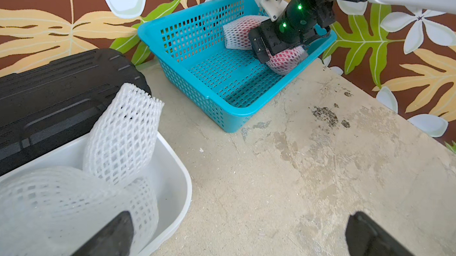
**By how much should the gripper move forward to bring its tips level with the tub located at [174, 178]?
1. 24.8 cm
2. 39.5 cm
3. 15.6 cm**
3.

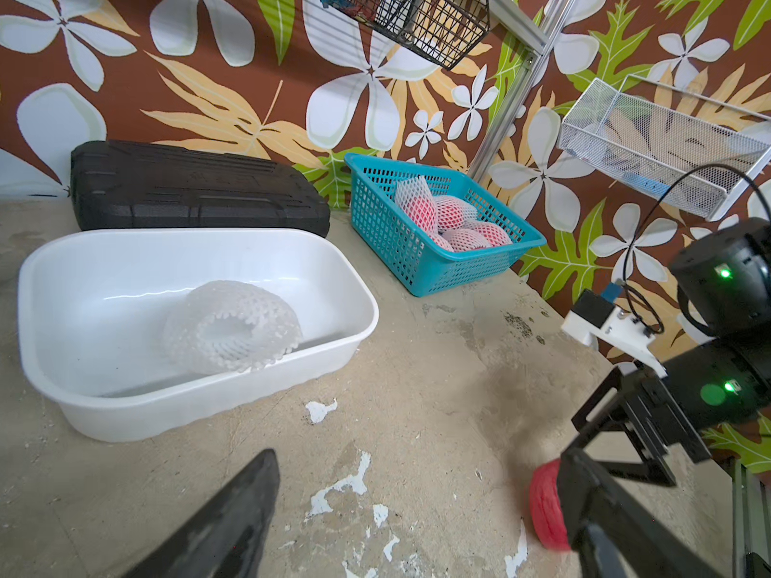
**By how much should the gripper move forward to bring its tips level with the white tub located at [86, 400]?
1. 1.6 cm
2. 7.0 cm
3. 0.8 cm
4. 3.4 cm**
2.

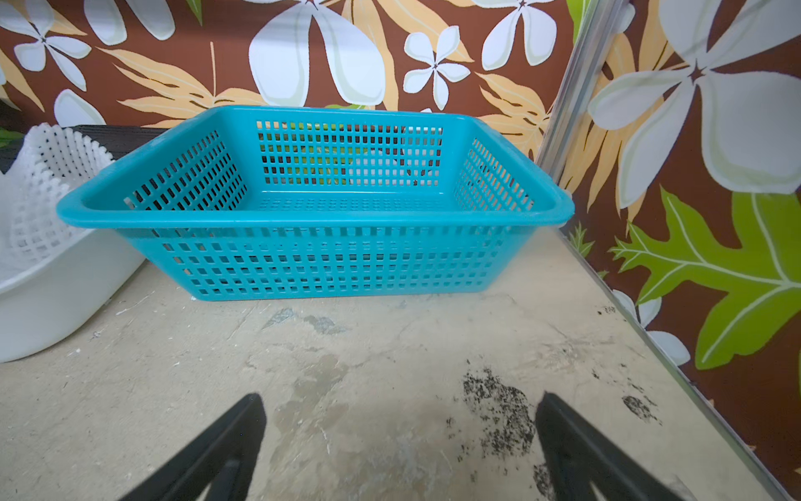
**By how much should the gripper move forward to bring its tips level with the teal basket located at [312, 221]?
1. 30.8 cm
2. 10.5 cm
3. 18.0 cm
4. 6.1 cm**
2.

